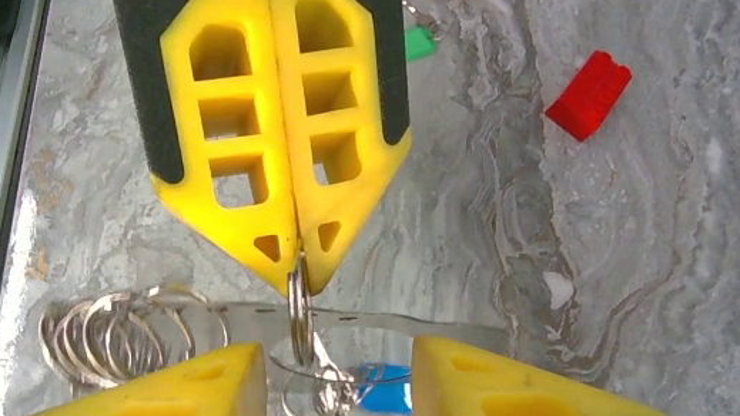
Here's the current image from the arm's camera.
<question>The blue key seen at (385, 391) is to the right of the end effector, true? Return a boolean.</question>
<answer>True</answer>
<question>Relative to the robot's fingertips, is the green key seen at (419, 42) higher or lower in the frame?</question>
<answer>The green key seen at (419, 42) is higher in the frame.</answer>
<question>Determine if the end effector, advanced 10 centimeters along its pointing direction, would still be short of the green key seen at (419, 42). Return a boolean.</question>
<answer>True</answer>
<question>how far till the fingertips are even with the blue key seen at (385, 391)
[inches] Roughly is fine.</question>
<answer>It's 5 inches.</answer>
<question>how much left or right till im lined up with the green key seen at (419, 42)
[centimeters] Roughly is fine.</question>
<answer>Best guess: 6 centimeters right.</answer>
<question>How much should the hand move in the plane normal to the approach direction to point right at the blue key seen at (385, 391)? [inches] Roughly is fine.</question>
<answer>Go 1 inch right and 6 inches down.</answer>
